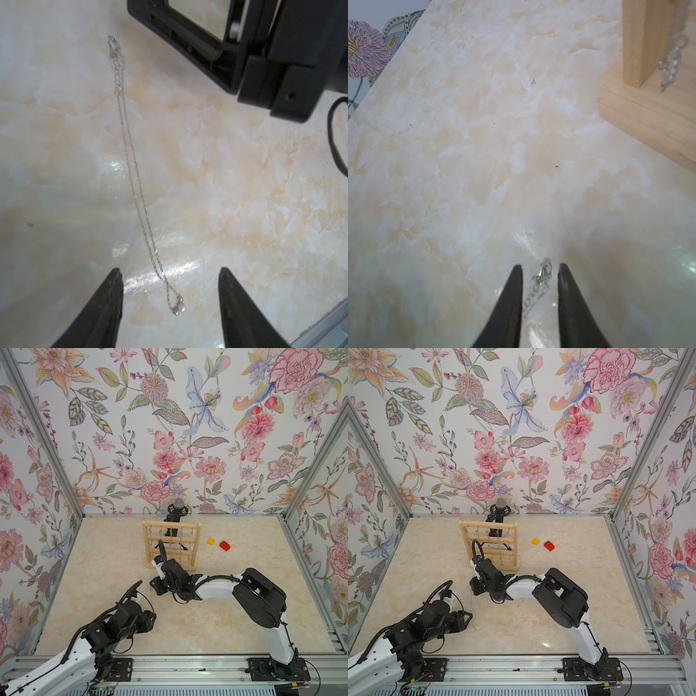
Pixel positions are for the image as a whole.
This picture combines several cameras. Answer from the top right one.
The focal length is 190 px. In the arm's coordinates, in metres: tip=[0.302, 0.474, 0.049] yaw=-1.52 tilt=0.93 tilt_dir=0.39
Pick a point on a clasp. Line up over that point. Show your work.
Clasp: at (545, 270)
Where the gripper would land: (561, 272)
Offset right in the picture ≈ -0.011 m
Offset up in the picture ≈ 0.001 m
Picture right, in the arm's axes = (cos(yaw), sin(yaw)) = (cos(-1.52), sin(-1.52)) = (0.051, -0.999)
Picture up, in the arm's axes = (-sin(yaw), cos(yaw)) = (0.999, 0.051)
Move = offset right × picture right + offset up × picture up = -0.011 × (0.051, -0.999) + 0.001 × (0.999, 0.051) = (0.000, 0.011) m
Goal = tip + move = (0.302, 0.474) + (0.000, 0.011) = (0.302, 0.485) m
Length of the move = √(0.000² + 0.011²) = 0.011 m
Lined up before the move (within 0.02 m)? 0.011 < 0.02, so yes
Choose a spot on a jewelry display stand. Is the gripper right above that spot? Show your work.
Jewelry display stand: at (688, 114)
Where the gripper would land: (561, 272)
Offset right in the picture ≈ 0.083 m
Offset up in the picture ≈ 0.078 m
Picture right, in the arm's axes = (cos(yaw), sin(yaw)) = (cos(-1.52), sin(-1.52)) = (0.051, -0.999)
Picture up, in the arm's axes = (-sin(yaw), cos(yaw)) = (0.999, 0.051)
Move = offset right × picture right + offset up × picture up = 0.083 × (0.051, -0.999) + 0.078 × (0.999, 0.051) = (0.082, -0.079) m
Goal = tip + move = (0.302, 0.474) + (0.082, -0.079) = (0.384, 0.395) m
Length of the move = √(0.082² + (-0.079)²) = 0.114 m
Lined up (within 0.02 m)? 0.114 ≥ 0.02, so no
